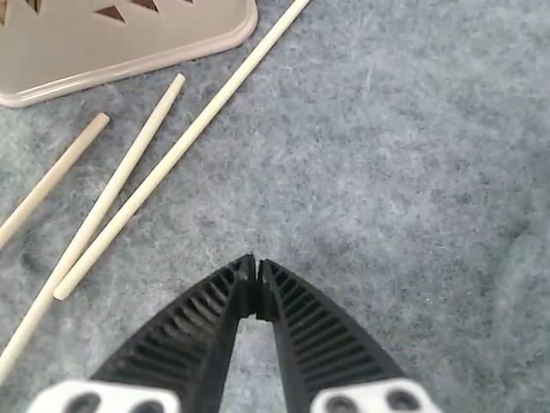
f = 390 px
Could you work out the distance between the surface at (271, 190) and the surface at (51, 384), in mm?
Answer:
about 115 millimetres
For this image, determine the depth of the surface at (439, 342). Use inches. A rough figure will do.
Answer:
about 5 inches
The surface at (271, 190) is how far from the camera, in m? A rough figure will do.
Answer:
about 0.17 metres
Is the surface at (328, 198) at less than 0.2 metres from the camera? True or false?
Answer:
true
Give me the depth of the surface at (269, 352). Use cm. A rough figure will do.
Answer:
about 14 centimetres
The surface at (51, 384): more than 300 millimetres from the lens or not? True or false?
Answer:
false
